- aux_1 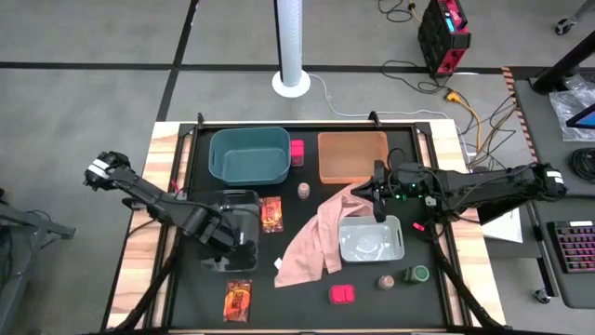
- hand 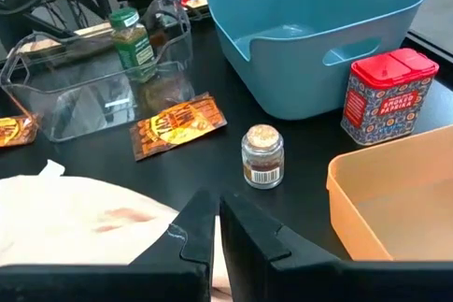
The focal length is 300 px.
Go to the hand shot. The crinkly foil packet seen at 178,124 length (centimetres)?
12.2 centimetres

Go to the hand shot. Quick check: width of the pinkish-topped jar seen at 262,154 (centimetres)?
4.0 centimetres

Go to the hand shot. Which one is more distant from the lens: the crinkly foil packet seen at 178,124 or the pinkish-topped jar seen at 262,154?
The crinkly foil packet

